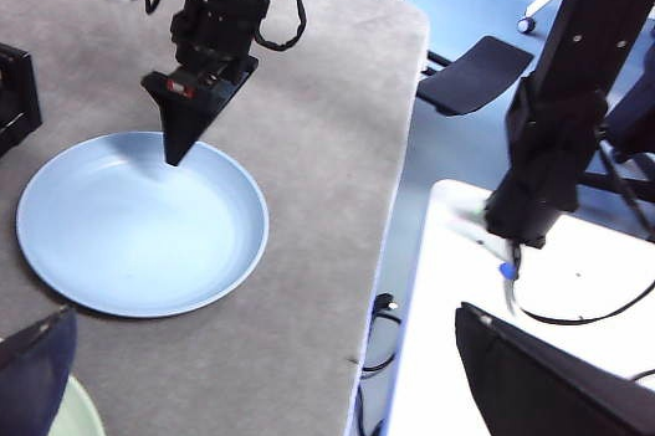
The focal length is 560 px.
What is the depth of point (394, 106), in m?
0.662
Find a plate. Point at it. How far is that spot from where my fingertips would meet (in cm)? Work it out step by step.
Where the fingertips would meet: at (266, 324), depth ≈ 13.3 cm
Plate: at (134, 235), depth ≈ 47.5 cm
Forward = object depth − fingertip depth = 47.5 − 13.3 = 34.2 cm
Right of the fingertips ≈ -11.1 cm
Down from the fingertips ≈ -0.6 cm
Straight-line distance = √(forward² + right² + down²) = √(34.2² + (-11.1)² + (-0.6)²) = 36.0 cm
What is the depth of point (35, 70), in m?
0.600
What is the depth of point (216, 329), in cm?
42.9
